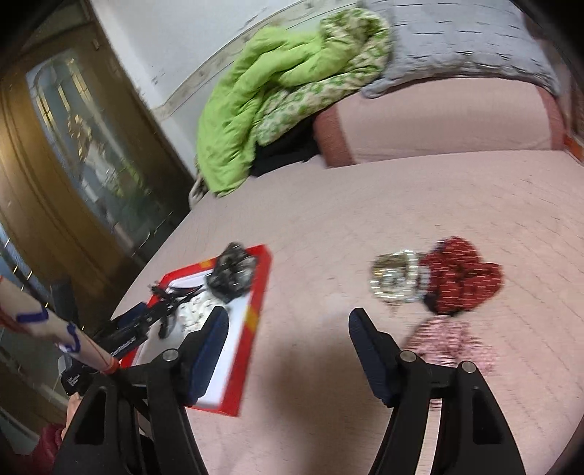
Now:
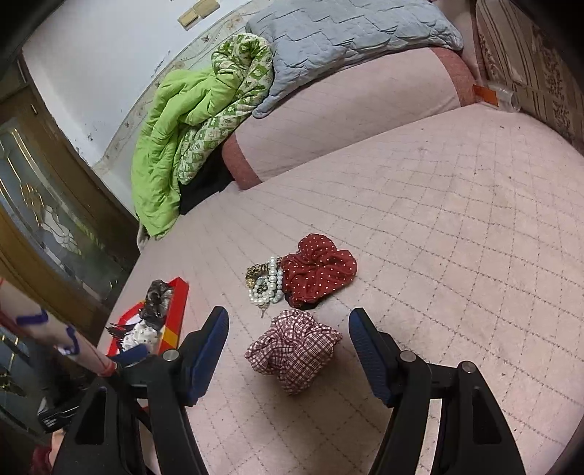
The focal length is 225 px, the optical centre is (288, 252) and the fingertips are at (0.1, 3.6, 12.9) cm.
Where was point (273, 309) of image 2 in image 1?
[408, 309]
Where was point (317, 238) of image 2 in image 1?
[463, 243]
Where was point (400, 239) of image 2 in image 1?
[524, 265]
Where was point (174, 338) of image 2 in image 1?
[254, 317]
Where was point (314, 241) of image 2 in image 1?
[461, 245]
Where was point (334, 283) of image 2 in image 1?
[481, 295]
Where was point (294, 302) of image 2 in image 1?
[444, 307]
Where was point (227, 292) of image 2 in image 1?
[337, 277]
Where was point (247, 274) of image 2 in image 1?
[377, 262]
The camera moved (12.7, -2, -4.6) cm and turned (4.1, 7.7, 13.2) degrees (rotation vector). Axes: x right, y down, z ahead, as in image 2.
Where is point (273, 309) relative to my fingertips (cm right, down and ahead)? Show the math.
In image 1: (408, 309)
Lens distortion: too large to triangulate
Depth ≈ 26.3 cm
Right of the camera ≈ -1.8 cm
Down from the camera ≈ 6.9 cm
Offset = (right, down, depth) - fingertips = (-1.8, 6.9, 26.3) - (0.1, 3.6, 12.9) = (-1.9, 3.3, 13.4) cm
Between the fingers? no
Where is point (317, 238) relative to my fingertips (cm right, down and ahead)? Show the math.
In image 1: (463, 243)
Lens distortion: too large to triangulate
Depth ≈ 26.2 cm
Right of the camera = (x - centre x) × depth / focal length = (317 - 288) × 26.2 / 225 = 3.4 cm
Down from the camera = (y - centre y) × depth / focal length = (238 - 252) × 26.2 / 225 = -1.6 cm
Offset = (right, down, depth) - fingertips = (3.4, -1.6, 26.2) - (0.1, 3.6, 12.9) = (3.3, -5.2, 13.3) cm
Between the fingers? no
